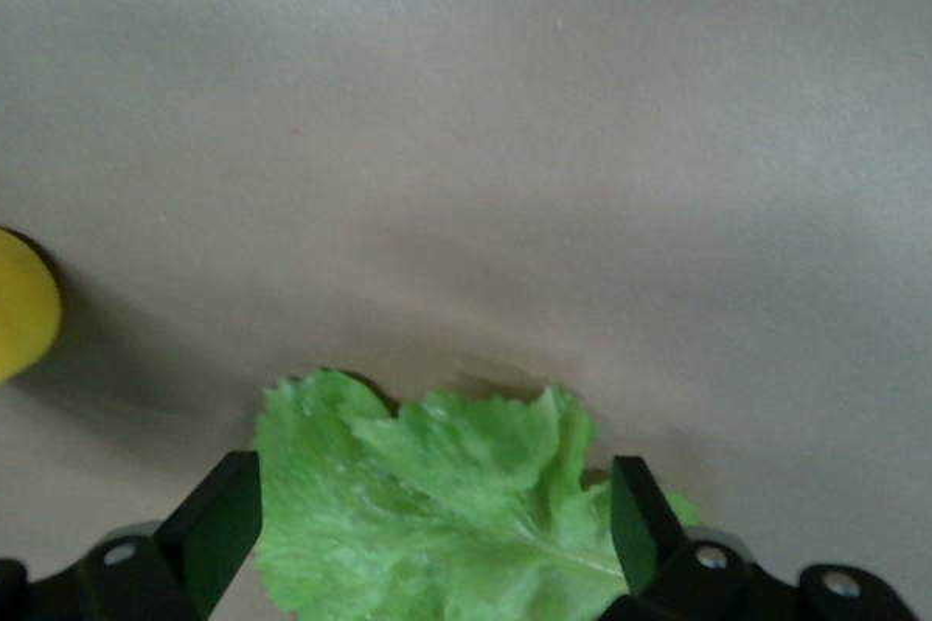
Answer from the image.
Projected onto the approach axis, the distance from the fingertips to the leaf at 446,520 comes to 1.8 cm.
The gripper, to aim squarely at the leaf at 446,520, must move in the image down.
